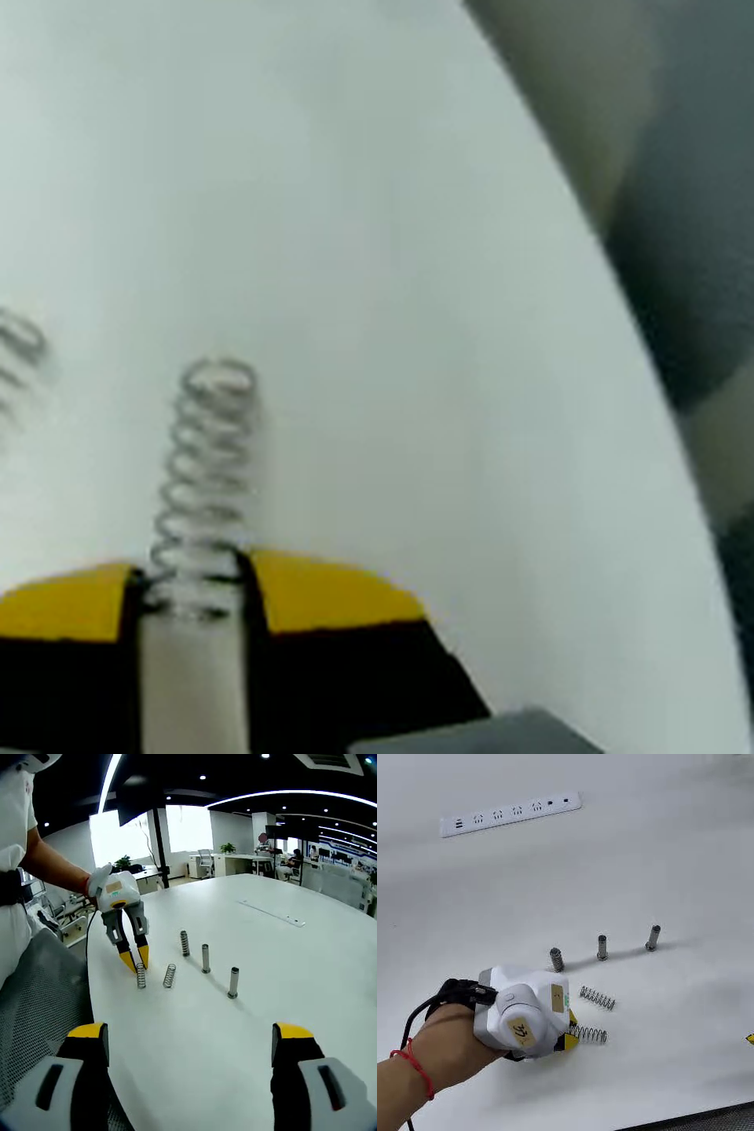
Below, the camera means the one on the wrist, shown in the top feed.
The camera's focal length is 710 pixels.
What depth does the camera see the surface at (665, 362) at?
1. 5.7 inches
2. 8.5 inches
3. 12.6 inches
2
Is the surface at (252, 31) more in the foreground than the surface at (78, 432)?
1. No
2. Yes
1
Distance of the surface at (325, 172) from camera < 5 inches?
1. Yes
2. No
2
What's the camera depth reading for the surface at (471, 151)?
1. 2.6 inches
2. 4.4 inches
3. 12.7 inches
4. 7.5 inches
4
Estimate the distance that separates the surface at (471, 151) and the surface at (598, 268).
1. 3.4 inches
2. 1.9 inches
2
